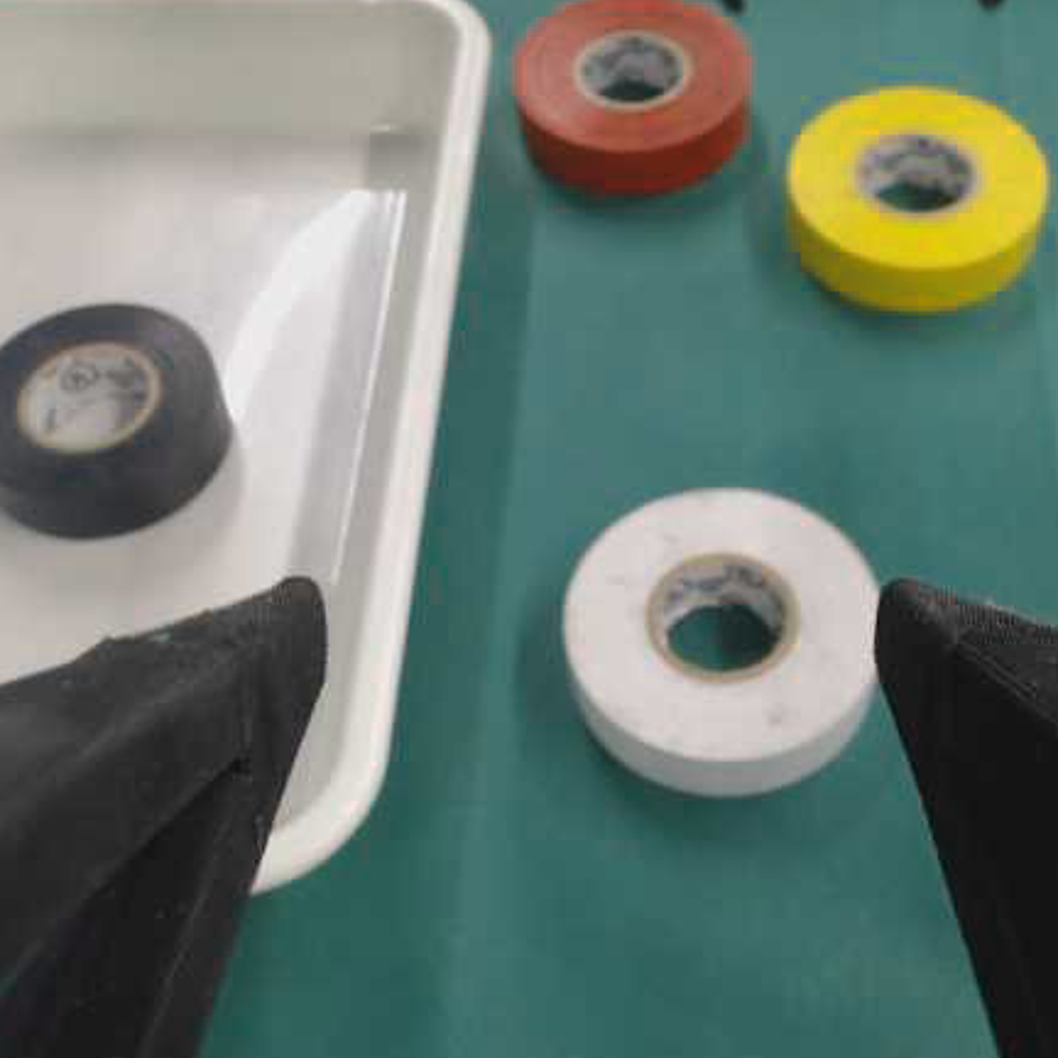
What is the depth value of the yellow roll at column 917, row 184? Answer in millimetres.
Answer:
472
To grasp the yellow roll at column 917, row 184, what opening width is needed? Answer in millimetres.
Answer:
73
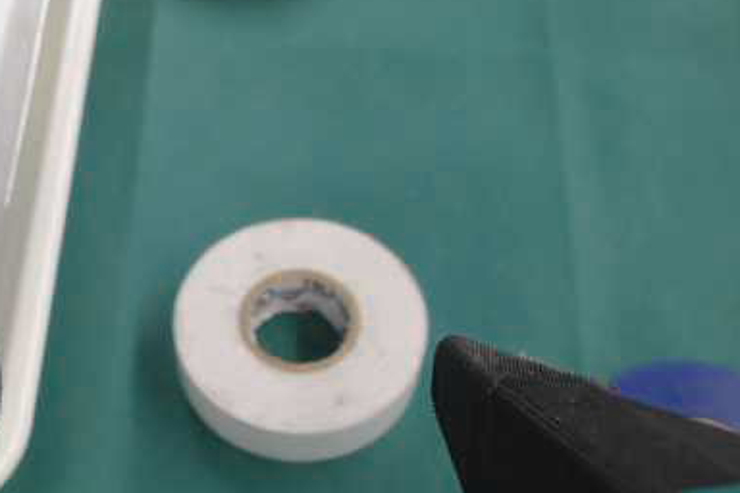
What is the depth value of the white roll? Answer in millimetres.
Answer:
355
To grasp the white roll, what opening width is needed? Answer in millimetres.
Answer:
75
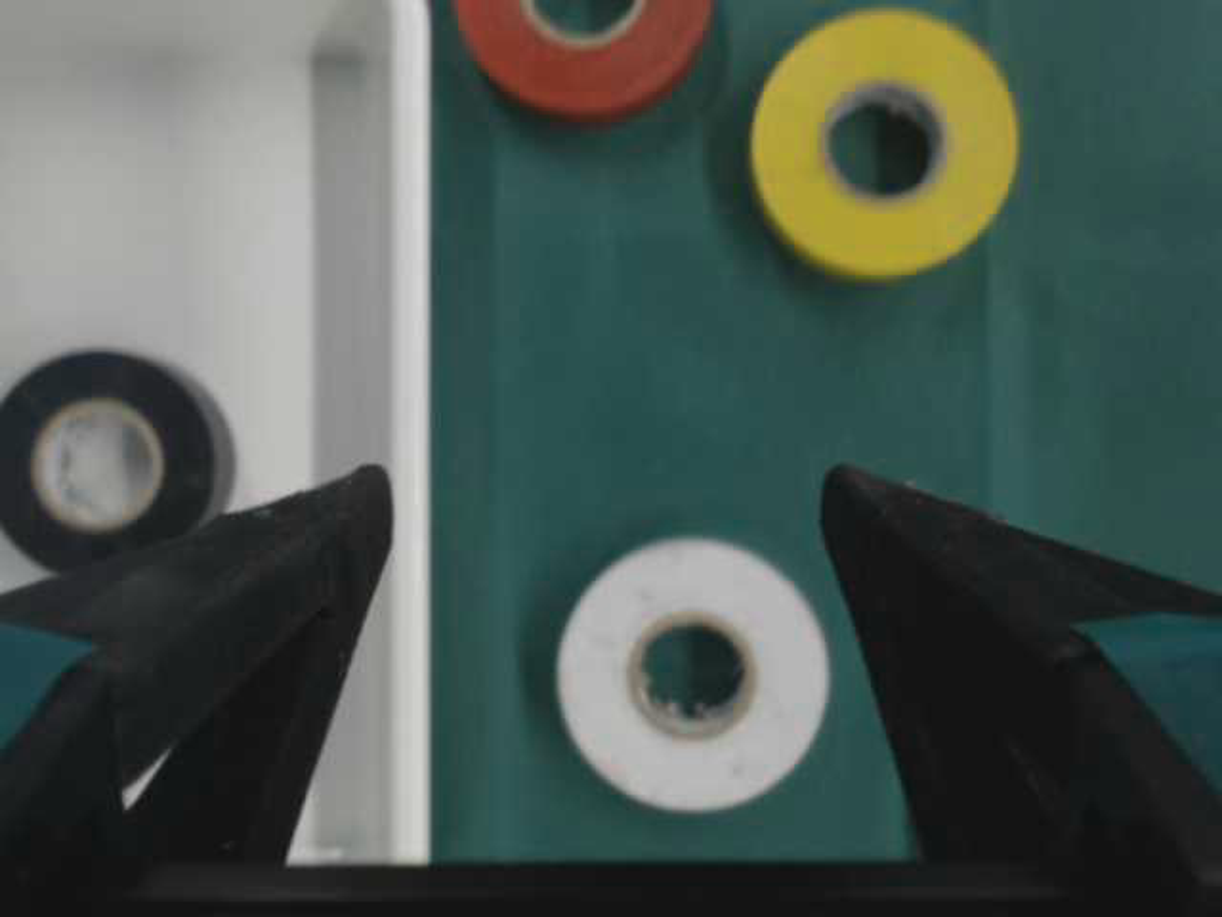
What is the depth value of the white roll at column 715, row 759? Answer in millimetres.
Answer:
343
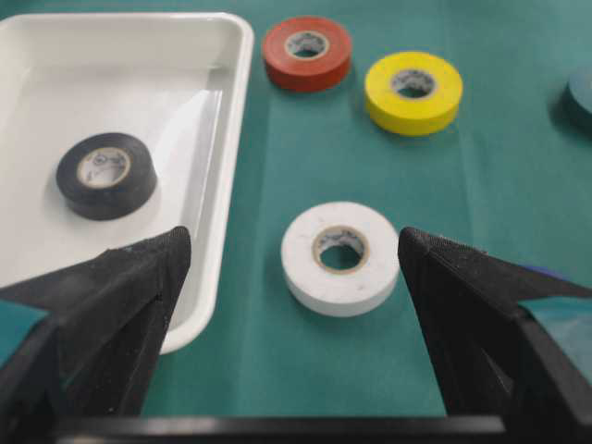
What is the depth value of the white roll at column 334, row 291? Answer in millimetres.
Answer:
357
